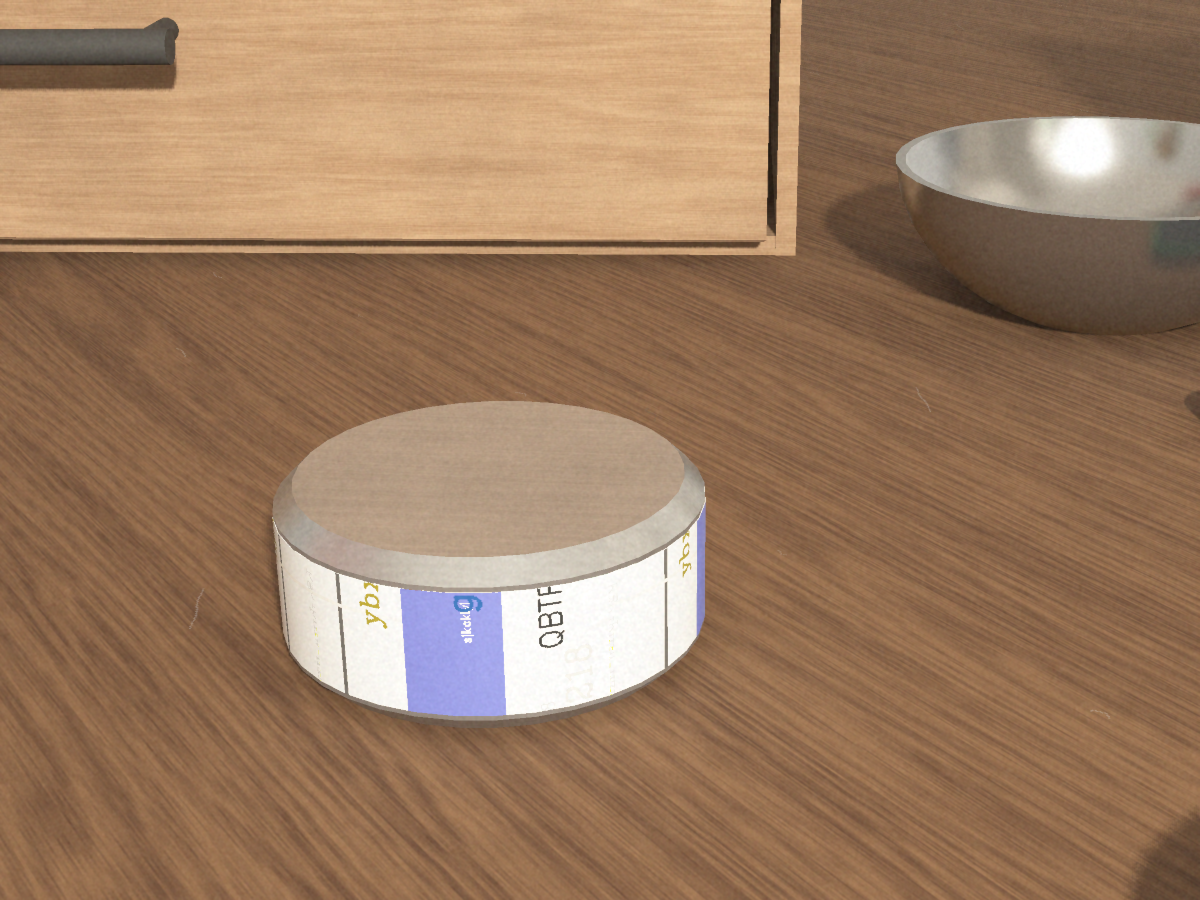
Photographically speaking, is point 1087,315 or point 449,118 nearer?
point 1087,315

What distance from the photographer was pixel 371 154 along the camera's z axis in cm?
59.7

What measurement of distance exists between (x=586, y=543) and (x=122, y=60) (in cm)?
30.3

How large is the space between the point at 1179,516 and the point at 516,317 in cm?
21.9

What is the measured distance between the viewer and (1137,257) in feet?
1.60

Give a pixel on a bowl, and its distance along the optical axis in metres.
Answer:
[1060, 248], 0.493 metres

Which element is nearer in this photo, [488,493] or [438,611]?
[438,611]

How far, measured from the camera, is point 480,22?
0.58 metres

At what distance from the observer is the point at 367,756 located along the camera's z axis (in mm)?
328

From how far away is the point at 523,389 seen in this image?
499 mm

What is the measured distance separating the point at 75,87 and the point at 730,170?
8.50 inches

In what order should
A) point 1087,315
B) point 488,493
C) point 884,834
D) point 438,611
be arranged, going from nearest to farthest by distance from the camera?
point 884,834
point 438,611
point 488,493
point 1087,315

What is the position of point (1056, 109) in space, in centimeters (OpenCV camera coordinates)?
(20.4, -15.2, 81.3)

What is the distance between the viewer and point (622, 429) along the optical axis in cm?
37.7

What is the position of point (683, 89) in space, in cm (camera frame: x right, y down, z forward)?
(2.7, -11.5, 58.2)

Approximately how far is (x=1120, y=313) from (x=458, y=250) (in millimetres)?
226

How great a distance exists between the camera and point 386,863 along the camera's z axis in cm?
29.8

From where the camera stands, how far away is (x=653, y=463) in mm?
360
